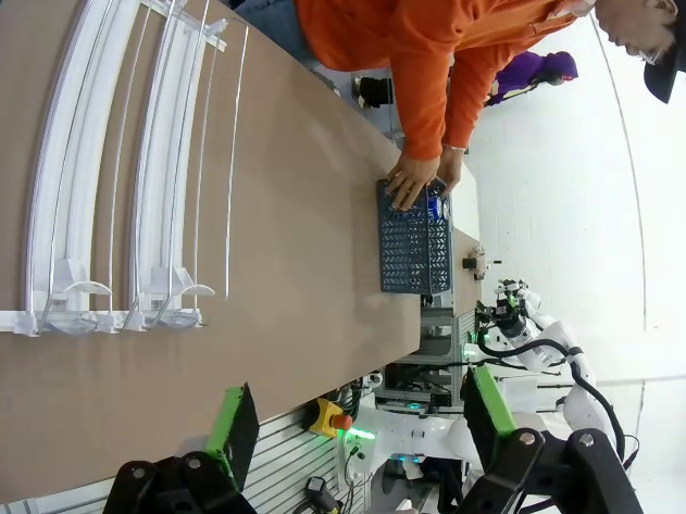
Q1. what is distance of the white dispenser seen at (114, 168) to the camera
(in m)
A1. 0.34 m

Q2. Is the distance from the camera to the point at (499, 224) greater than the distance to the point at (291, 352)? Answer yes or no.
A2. yes

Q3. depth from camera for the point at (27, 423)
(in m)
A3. 0.24 m

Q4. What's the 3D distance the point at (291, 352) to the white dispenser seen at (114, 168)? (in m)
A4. 0.39 m

